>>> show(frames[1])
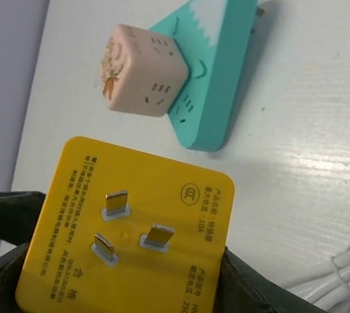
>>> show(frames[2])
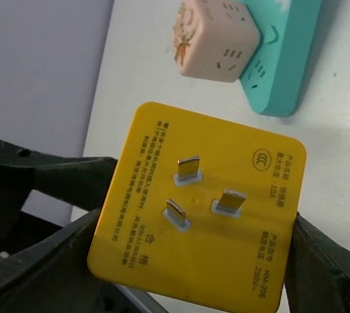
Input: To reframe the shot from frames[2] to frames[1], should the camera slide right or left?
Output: right
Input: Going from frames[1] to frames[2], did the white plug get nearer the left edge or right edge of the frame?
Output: right edge
